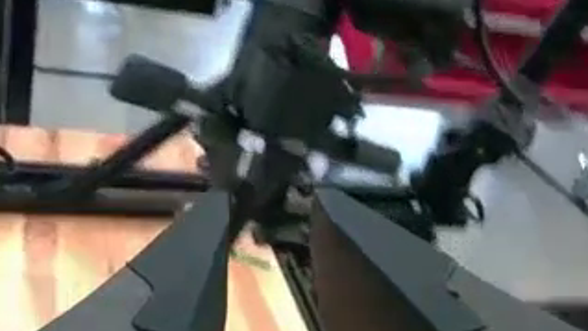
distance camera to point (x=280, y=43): 35.4 cm
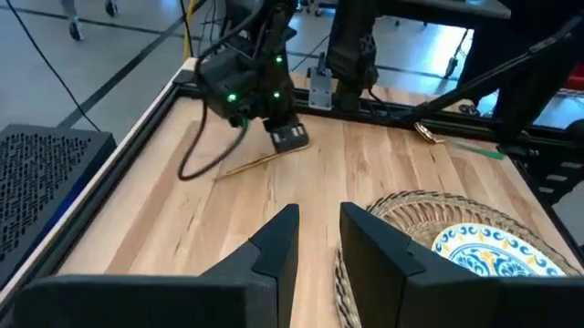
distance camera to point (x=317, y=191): 49.3 cm
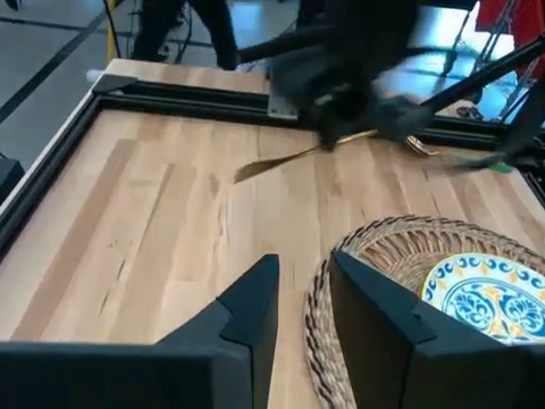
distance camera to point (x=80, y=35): 250.8 cm
